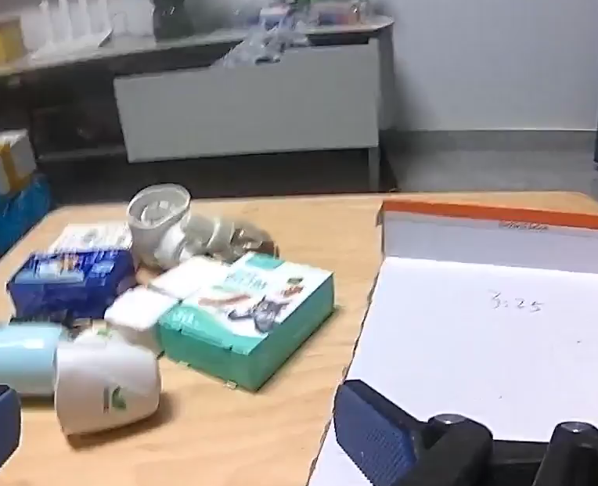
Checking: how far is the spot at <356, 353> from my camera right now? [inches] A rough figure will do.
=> Looks like 13 inches.
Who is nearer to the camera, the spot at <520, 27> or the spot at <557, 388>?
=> I'd say the spot at <557, 388>.
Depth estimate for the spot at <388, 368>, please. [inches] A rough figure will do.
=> 12 inches.
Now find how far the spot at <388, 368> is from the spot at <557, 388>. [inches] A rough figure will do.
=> It comes to 4 inches.
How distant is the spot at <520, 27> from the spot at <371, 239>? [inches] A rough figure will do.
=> About 53 inches.
